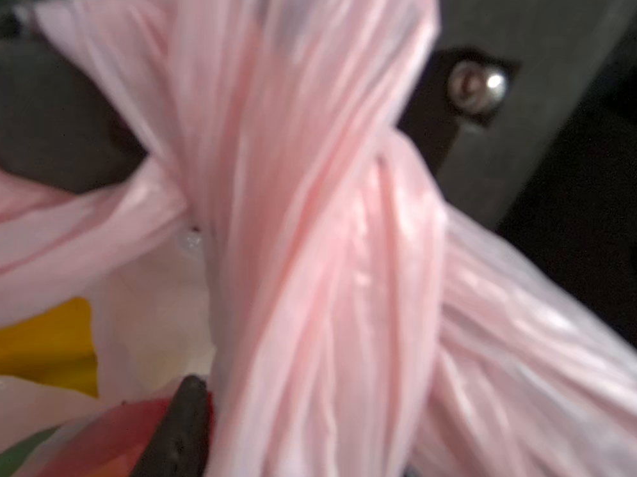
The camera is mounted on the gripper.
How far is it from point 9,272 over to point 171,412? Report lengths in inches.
1.7 in
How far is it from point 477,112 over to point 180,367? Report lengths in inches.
6.1 in
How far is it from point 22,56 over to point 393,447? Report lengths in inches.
2.3 in
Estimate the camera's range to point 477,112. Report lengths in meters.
Roughly 0.063 m from the viewpoint.
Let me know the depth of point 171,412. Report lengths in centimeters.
It's roughly 8.4 cm from the lens.
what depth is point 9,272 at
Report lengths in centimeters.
That's 5.1 cm.
